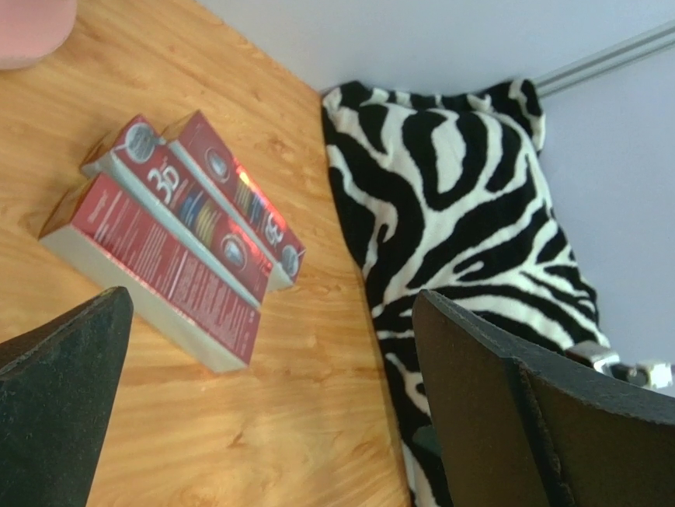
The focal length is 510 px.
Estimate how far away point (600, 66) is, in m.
0.830
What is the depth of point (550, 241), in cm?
75.0
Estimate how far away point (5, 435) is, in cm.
7.9
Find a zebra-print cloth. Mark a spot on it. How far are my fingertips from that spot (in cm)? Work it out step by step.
Where the fingertips would meet: pixel (271, 303), depth ≈ 14.9 cm
Zebra-print cloth: pixel (444, 209), depth ≈ 72.5 cm
Forward = object depth − fingertip depth = 72.5 − 14.9 = 57.6 cm
Right of the fingertips ≈ 24.6 cm
Down from the fingertips ≈ -6.1 cm
Distance = √(forward² + right² + down²) = √(57.6² + 24.6² + (-6.1)²) = 62.9 cm
